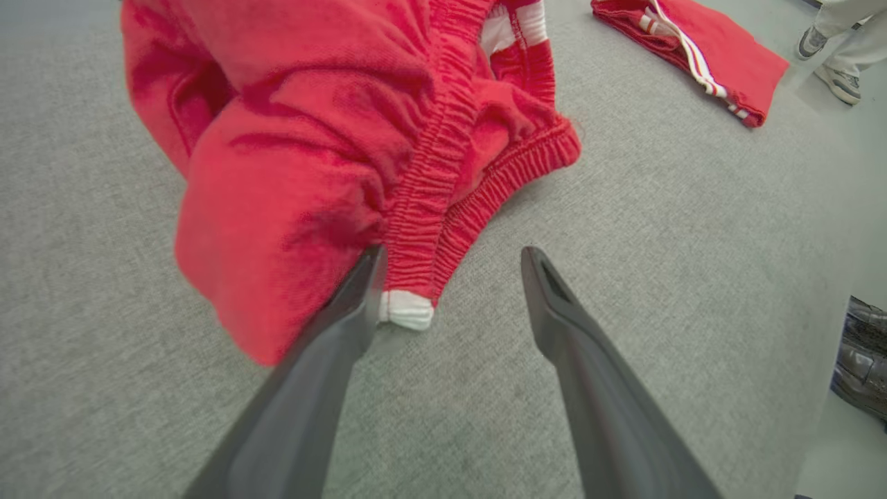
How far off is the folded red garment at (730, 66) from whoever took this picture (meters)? 0.285 m
